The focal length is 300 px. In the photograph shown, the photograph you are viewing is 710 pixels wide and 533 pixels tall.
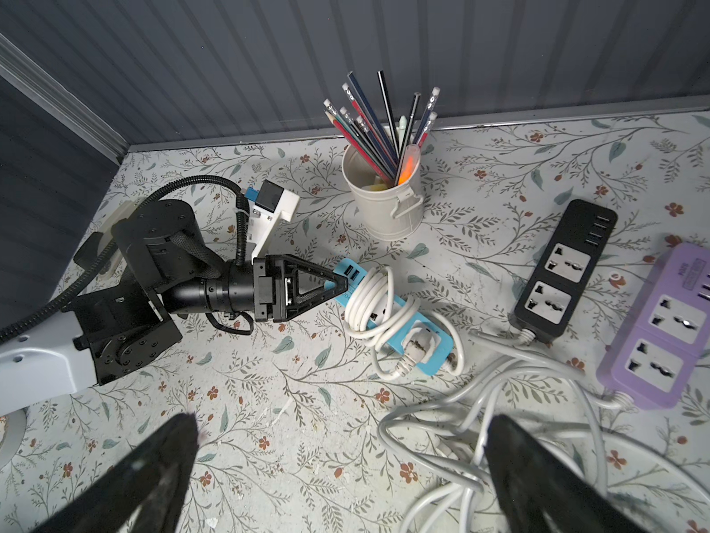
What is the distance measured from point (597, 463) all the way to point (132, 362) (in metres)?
0.45

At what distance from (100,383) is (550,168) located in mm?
564

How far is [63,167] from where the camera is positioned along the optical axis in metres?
0.65

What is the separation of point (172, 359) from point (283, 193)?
1.052 feet

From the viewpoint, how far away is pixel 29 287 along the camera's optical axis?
1.989ft

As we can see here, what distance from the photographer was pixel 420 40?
1.345 ft

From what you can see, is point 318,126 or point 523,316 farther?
point 318,126

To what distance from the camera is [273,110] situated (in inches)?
22.38

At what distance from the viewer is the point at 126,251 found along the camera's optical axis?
0.25 metres

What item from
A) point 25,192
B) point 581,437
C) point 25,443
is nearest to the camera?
point 581,437

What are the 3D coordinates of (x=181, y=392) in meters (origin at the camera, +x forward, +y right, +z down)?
(0.436, -0.259, 0.174)

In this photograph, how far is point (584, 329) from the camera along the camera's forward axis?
33.7 cm

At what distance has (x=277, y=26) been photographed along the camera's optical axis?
42.5 centimetres

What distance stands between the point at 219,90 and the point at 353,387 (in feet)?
1.78

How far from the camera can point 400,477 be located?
0.33 m

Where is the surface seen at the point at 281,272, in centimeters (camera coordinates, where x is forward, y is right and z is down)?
(32.2, -8.1, 0.5)

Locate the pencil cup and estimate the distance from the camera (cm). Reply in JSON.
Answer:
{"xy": [385, 208], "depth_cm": 36.0}

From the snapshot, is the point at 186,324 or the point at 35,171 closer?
the point at 186,324
